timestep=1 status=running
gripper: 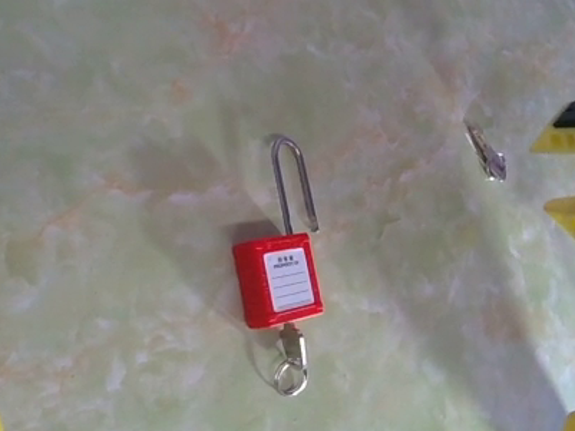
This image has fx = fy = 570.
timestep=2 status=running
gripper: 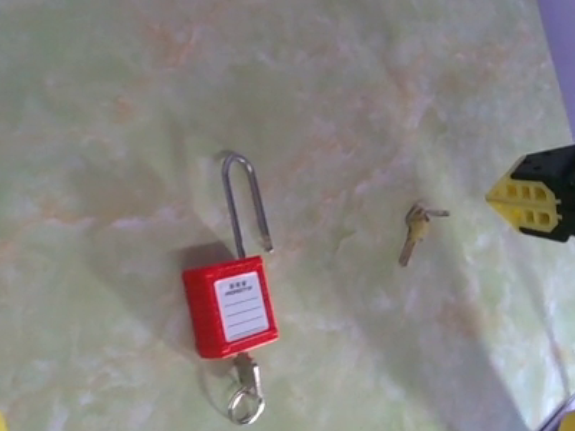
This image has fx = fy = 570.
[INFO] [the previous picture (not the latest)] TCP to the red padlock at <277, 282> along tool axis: 17.1 centimetres
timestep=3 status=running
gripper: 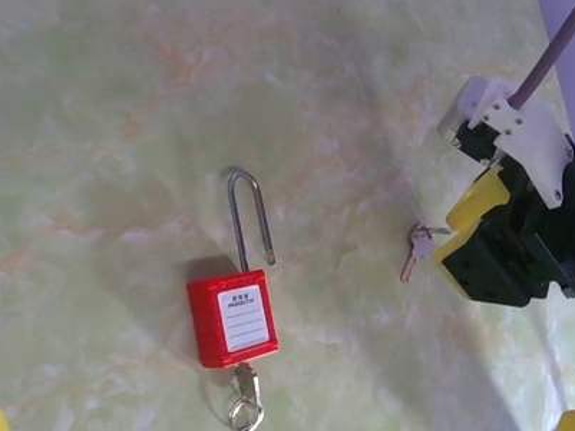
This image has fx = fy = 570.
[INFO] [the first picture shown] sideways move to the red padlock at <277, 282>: Left: 0.3 centimetres
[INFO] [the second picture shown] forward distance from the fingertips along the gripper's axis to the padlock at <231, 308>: 15.3 centimetres
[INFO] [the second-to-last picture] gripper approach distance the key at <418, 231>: 30.0 centimetres
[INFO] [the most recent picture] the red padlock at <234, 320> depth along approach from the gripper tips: 15.9 centimetres
